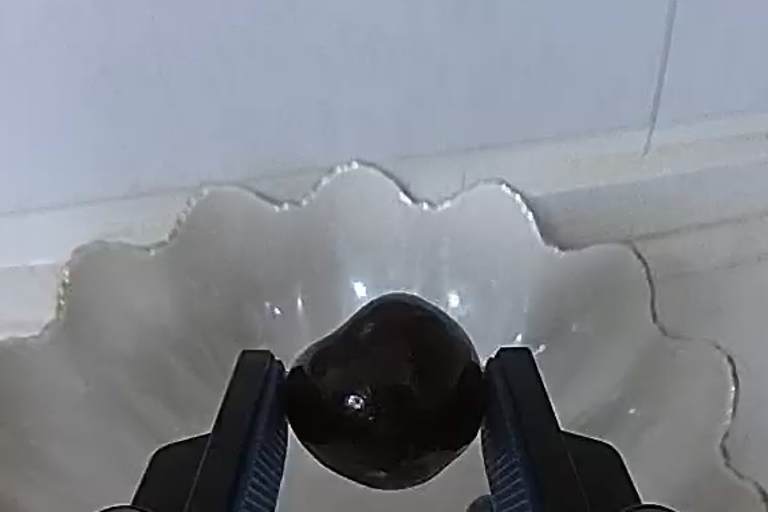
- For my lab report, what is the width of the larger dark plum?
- 2.8 cm.
